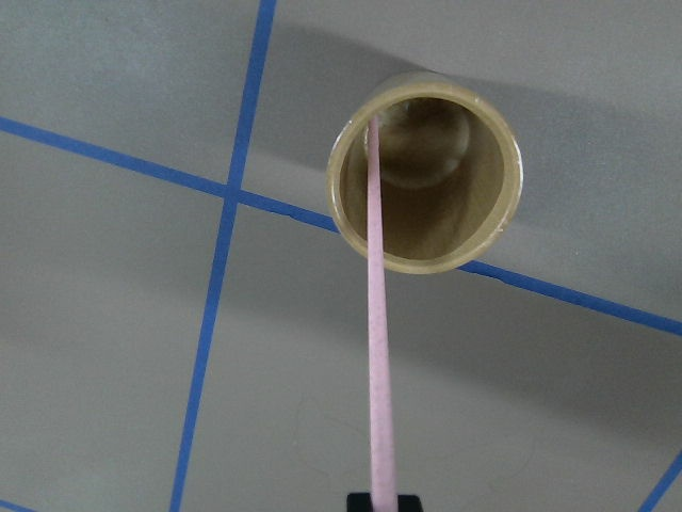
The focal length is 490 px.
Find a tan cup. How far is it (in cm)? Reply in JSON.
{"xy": [451, 157], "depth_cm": 31.8}
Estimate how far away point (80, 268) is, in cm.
38.9
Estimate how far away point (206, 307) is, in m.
0.39
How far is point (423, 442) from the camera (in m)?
0.41
